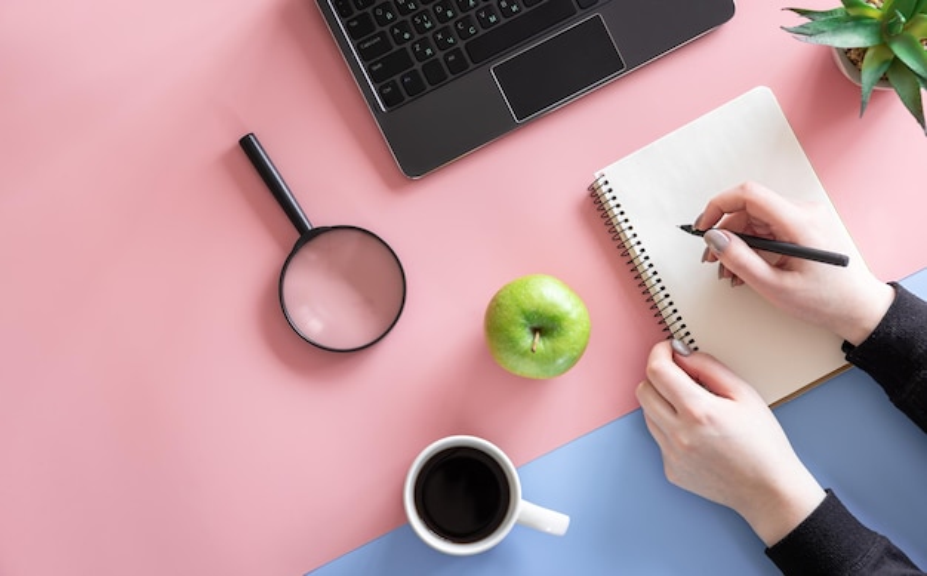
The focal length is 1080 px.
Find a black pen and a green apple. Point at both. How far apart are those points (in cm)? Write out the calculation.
Black pen: at (782, 248), depth ~ 74.9 cm
Green apple: at (536, 326), depth ~ 75.5 cm
Offset in the image plane ~ 17.9 cm
Depth offset = 75.5 - 74.9 = 0.6 cm
Distance = sqrt(offset in the image plane**2 + depth offset**2) = sqrt(17.9**2 + 0.6**2) = 17.9 cm
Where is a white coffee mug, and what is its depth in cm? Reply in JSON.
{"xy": [470, 498], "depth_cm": 77.7}
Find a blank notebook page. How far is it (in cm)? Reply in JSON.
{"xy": [678, 253], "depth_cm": 79.7}
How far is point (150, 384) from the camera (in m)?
0.806
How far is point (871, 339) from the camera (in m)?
0.770
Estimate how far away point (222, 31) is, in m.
0.801
